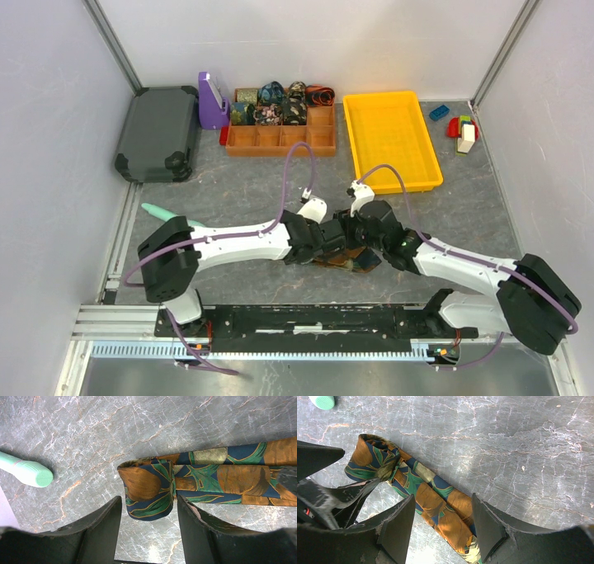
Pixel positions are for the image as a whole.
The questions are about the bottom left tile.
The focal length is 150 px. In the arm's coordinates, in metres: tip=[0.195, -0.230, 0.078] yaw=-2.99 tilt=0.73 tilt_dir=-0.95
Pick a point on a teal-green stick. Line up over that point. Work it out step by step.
Teal-green stick: at (26, 470)
Spot straight below the gripper: (149, 499)
Gap right in the picture ≈ -0.246 m
Gap up in the picture ≈ 0.008 m
Picture right, in the arm's axes = (cos(yaw), sin(yaw)) = (cos(-2.99), sin(-2.99)) = (-0.989, -0.151)
Picture up, in the arm's axes = (-sin(yaw), cos(yaw)) = (0.151, -0.989)
Move = gap right × picture right + gap up × picture up = -0.246 × (-0.989, -0.151) + 0.008 × (0.151, -0.989) = (0.245, 0.029) m
Target = tip + move = (0.195, -0.230) + (0.245, 0.029) = (0.440, -0.201) m
Distance to move = √(0.245² + 0.029²) = 0.247 m
Lined up before the move (within 0.02 m)? 0.247 ≥ 0.02, so no
